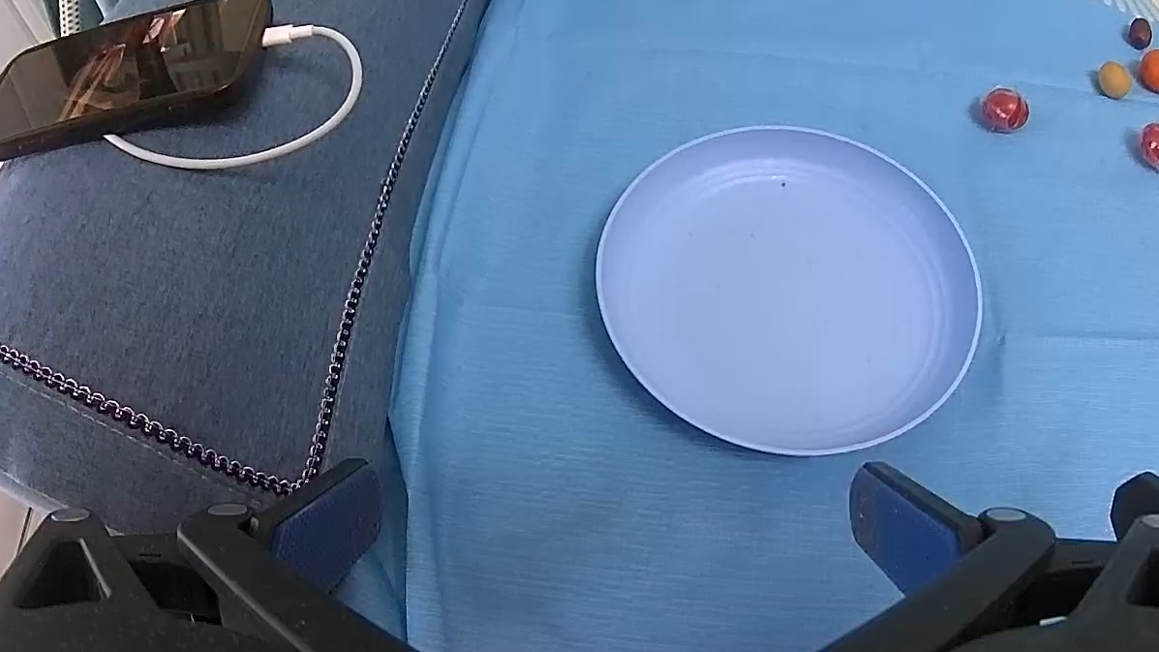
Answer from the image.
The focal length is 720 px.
Versus the plate at (789, 290), is the blue cloth at (193, 298) closer or farther in camera depth? Answer: closer
Please say whether the plate at (789, 290) is too wide for gripper fingers that open to 8 centimetres. True or false? Answer: true
Tell me if the phone is up or down from the blue cloth at (193, 298) in this photo. Answer: up
To reach the plate at (789, 290), which way would the blue cloth at (193, 298) need to slide across the image, right or left? Answer: right
To land on the phone, should the plate at (789, 290) move up or down on screen? Answer: up
Tell me whether the phone is left or right of the plate at (789, 290) in the image. Answer: left
